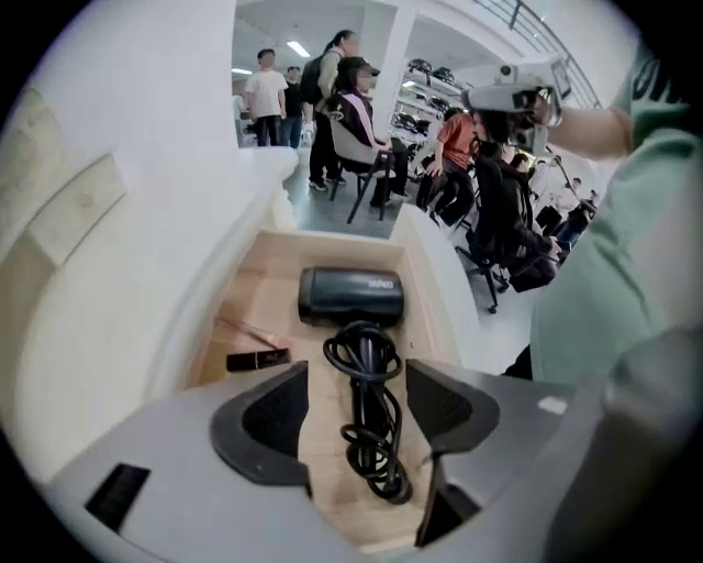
### What's the range from the camera to the black lipstick tube? I need it in cm. Roughly is fine.
16 cm

### So how far away from us is the black hair dryer in this picture? I need it in cm. Roughly is fine.
18 cm

### please estimate depth for the open wooden drawer at (256, 295)
I need it in cm. Roughly is fine.
22 cm

### Need depth of point (312, 258) from the camera. I need it in cm. Roughly is fine.
22 cm

### Point to a pink stick, then give the depth in cm.
(248, 332), 19 cm

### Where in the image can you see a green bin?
I can't find the green bin in this picture.

### What distance separates point (398, 317) from the camera? I need it in cm. Roughly is fine.
19 cm

